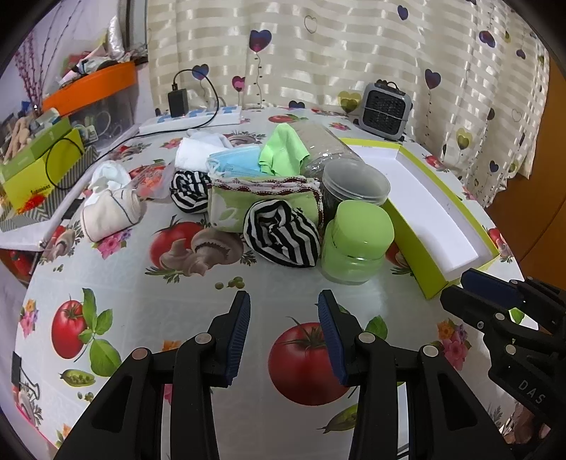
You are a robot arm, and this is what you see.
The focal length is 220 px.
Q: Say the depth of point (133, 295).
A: 0.165m.
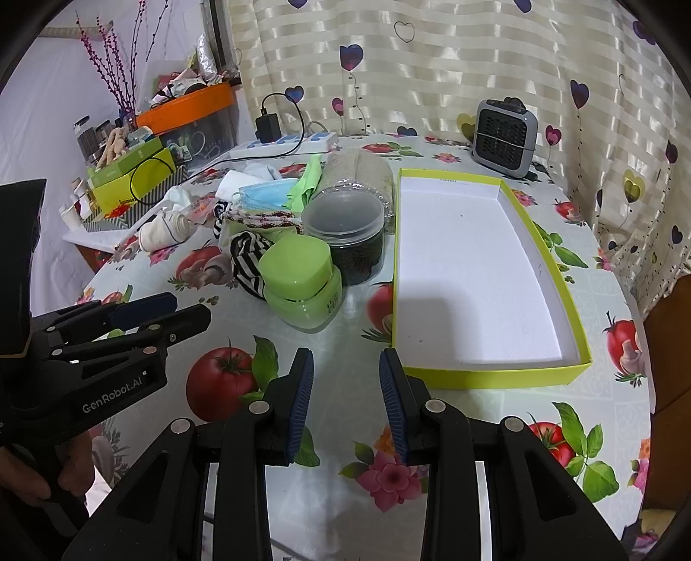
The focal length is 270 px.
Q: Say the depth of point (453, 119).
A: 0.468m.
